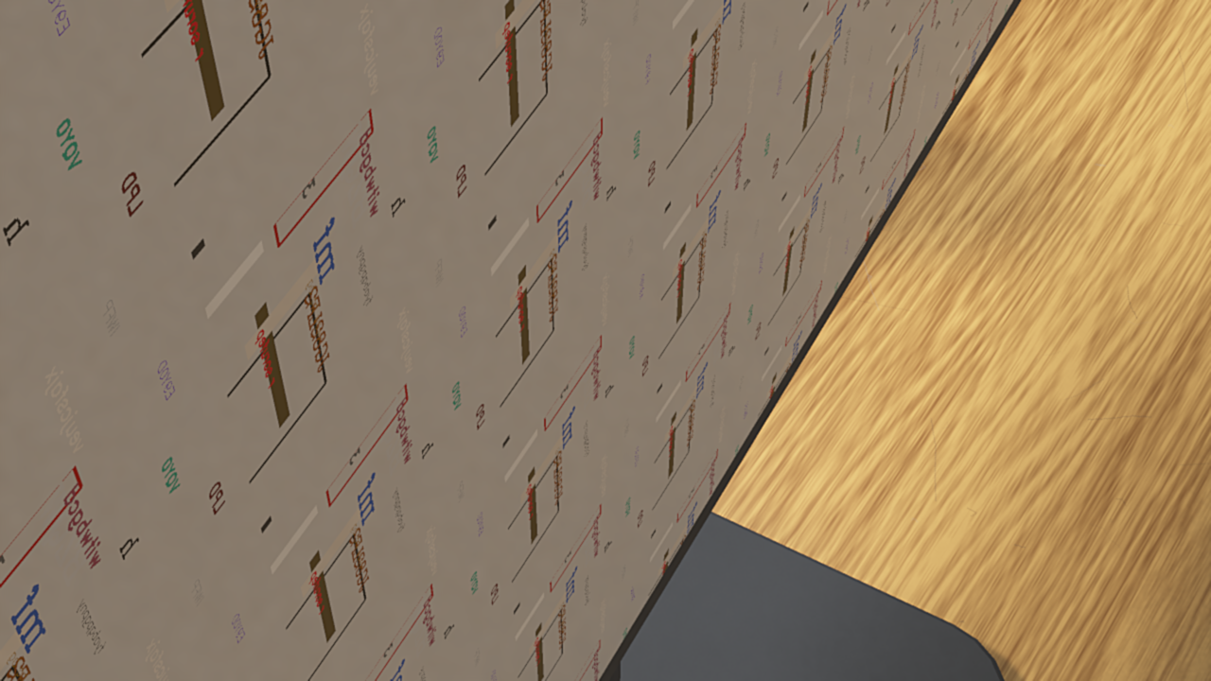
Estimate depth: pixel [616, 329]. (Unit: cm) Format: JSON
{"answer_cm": 37.5}
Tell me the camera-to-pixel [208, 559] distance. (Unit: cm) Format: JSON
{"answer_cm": 25.7}
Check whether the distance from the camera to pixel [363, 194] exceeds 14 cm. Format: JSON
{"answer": true}
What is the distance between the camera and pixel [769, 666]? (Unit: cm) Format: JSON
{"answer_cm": 59.4}
